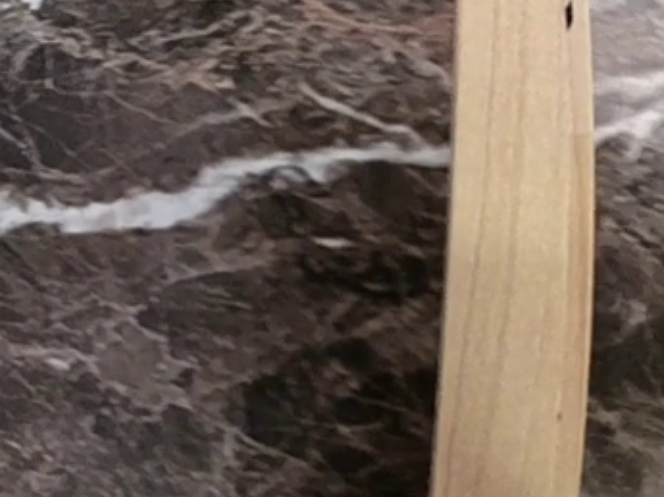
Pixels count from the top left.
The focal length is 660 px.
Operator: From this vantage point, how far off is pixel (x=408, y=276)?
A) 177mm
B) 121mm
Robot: B) 121mm
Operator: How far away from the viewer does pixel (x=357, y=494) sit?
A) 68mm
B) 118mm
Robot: B) 118mm
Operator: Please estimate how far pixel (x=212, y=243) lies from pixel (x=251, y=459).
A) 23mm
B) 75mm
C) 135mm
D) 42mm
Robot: D) 42mm
